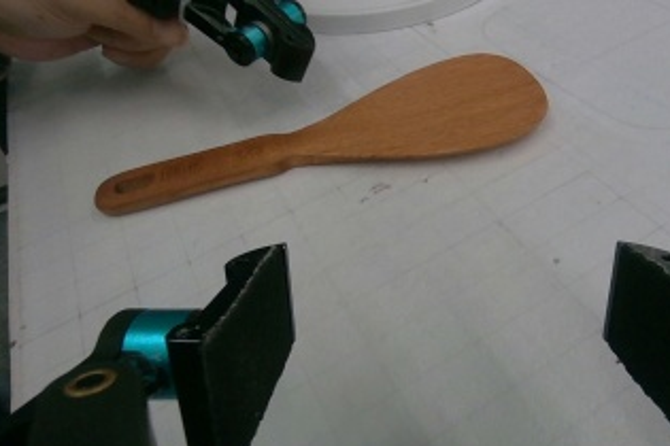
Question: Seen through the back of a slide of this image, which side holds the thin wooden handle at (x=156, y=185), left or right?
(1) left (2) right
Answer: (2) right

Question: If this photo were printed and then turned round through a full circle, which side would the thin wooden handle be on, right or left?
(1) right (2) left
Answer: (2) left

